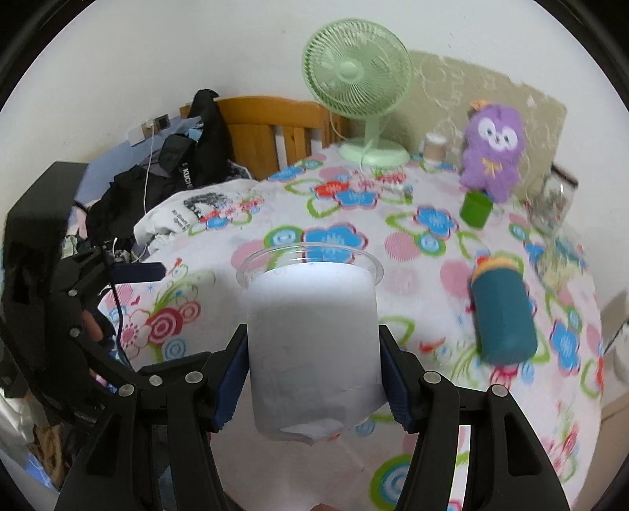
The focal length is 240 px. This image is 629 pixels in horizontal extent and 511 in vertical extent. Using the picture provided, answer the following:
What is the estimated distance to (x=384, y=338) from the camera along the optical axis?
0.336 feet

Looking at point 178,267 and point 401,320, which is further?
point 178,267

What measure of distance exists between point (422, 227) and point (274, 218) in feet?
0.737

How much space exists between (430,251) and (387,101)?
0.295 m

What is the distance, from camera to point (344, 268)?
99 millimetres

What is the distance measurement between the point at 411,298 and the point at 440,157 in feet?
1.409

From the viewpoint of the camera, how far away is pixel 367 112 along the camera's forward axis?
1.301 feet

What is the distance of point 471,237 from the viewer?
31.8cm

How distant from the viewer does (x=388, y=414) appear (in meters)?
0.172

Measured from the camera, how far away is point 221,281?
0.283 m

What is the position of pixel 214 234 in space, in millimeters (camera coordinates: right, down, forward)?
(-151, -51, 347)

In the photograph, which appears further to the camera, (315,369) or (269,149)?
(269,149)

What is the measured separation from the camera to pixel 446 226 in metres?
0.338

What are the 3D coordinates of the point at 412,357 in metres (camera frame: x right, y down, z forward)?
(0.040, 0.036, 0.088)

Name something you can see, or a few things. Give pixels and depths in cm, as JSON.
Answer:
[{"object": "flowered tablecloth", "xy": [425, 283], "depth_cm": 26.4}, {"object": "cup", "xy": [313, 346], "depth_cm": 8.6}, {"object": "teal cylinder", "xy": [501, 311], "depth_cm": 17.8}]

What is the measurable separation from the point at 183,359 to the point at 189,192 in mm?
698

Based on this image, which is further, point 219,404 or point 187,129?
point 187,129

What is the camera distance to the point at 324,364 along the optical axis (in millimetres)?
84
